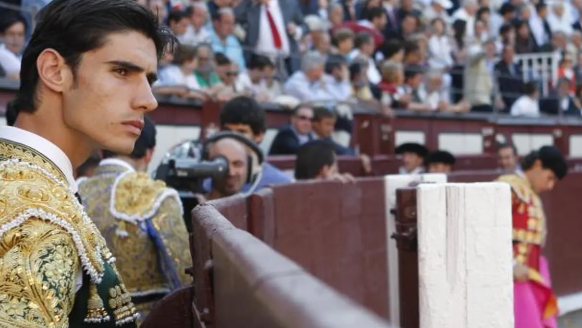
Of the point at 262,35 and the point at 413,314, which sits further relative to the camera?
the point at 262,35

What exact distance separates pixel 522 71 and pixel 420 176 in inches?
398

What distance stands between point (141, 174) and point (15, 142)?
152cm

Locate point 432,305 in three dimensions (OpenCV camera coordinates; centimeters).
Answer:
(31, 31, 280)

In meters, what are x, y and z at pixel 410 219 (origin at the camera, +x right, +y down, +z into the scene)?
(0.30, 0.14, 3.19)

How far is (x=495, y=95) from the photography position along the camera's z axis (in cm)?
1260

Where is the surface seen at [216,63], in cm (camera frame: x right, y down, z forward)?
(-49, -65, 837)

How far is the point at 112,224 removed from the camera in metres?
3.28

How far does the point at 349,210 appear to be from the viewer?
578 centimetres

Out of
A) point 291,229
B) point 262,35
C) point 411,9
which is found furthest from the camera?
point 411,9

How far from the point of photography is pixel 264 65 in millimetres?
8923

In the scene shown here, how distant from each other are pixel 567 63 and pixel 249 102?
31.0ft

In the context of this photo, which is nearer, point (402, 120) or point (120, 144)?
point (120, 144)

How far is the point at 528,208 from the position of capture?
6100 millimetres

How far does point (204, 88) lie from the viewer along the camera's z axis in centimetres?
785

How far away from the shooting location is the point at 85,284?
5.78 ft

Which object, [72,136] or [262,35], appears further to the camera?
[262,35]

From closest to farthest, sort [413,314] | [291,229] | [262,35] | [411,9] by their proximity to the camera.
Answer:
[413,314] → [291,229] → [262,35] → [411,9]

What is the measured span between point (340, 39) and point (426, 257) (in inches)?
292

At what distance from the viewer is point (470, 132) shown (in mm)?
11850

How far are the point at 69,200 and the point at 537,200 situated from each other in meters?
4.71

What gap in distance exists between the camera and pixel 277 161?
7.32 meters

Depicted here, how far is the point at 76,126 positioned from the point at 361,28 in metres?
9.60
